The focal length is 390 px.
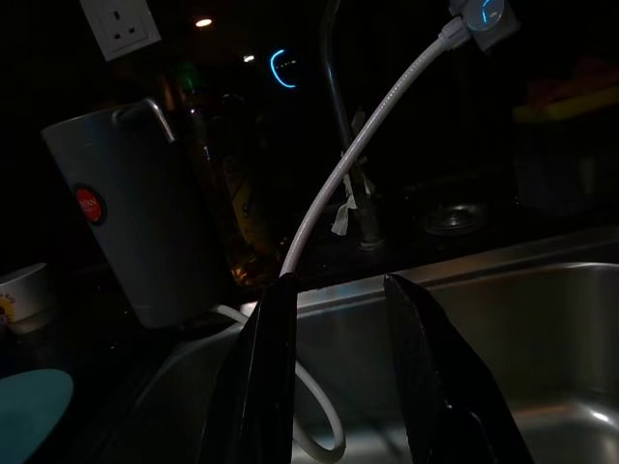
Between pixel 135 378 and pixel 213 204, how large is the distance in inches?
7.73

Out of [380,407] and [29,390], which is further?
[380,407]

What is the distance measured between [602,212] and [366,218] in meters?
0.24

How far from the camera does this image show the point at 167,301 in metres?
0.42

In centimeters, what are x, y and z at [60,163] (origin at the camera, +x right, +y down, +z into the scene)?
(-25.2, -6.3, 38.8)

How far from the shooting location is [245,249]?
459 mm

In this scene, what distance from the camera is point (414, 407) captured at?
76mm

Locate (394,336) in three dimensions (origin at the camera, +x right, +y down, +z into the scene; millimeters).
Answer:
(21, 28, 97)

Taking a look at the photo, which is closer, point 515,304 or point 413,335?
point 413,335

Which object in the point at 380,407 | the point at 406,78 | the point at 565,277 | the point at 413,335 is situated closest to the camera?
the point at 413,335

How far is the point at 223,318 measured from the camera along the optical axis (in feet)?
1.48

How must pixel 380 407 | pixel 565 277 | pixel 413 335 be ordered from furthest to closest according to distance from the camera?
pixel 380 407 → pixel 565 277 → pixel 413 335

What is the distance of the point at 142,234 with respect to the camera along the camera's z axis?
0.40 metres

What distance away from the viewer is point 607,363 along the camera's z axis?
37.4cm

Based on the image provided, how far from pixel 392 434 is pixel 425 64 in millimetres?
391

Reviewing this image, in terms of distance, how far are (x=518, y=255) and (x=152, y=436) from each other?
40.4 cm

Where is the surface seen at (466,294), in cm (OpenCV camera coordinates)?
(15.9, 7.0, 39.4)

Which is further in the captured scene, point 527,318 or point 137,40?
point 137,40

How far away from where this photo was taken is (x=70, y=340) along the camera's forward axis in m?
0.47

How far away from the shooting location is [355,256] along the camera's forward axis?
463mm

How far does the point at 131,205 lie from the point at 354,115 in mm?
261

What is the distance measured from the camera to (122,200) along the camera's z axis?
1.251ft

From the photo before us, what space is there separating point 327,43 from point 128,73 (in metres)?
0.28
